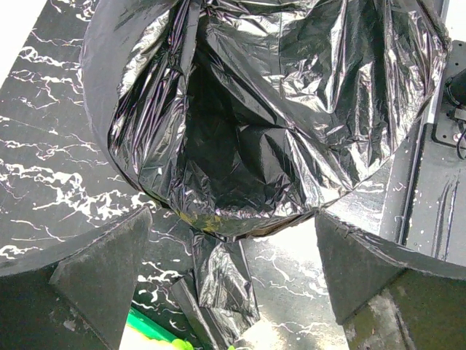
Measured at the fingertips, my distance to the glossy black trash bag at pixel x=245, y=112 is 8 centimeters.
